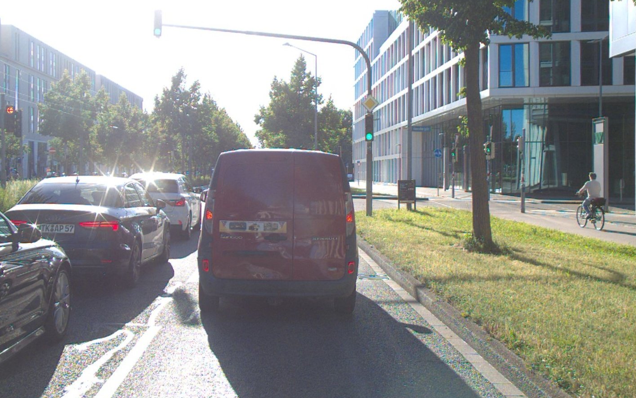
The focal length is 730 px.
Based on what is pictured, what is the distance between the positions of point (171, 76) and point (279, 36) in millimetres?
47033

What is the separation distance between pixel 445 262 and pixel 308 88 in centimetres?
5731

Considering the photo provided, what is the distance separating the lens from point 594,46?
48.7 m

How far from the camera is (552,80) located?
1943 inches

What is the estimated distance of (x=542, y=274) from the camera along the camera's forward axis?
1048cm

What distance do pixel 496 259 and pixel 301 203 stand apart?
5486 mm

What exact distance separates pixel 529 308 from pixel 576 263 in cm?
488

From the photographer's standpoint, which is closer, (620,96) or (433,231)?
(433,231)

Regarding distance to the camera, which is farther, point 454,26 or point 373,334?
point 454,26

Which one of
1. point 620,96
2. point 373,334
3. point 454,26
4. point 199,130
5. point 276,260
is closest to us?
point 373,334

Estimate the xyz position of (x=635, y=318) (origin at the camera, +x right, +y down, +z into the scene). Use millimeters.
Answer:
(3182, 1143, 7455)

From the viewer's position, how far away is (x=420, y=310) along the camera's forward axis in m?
8.56

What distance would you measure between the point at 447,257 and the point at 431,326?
15.5 ft

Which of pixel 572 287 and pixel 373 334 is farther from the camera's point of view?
pixel 572 287

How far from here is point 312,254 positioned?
7595 mm

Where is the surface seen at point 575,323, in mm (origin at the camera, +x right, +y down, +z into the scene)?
(2419, 1110, 6963)

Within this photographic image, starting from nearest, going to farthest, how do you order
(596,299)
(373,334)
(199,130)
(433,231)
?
(373,334), (596,299), (433,231), (199,130)

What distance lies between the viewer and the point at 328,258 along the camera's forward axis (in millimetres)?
7582

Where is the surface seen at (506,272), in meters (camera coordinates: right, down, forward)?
(2.69, 1.00, 10.56)

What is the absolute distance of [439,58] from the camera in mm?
65298

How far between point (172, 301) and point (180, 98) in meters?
60.3

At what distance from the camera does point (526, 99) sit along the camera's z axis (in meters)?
51.1

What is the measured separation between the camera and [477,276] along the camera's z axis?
32.7 ft
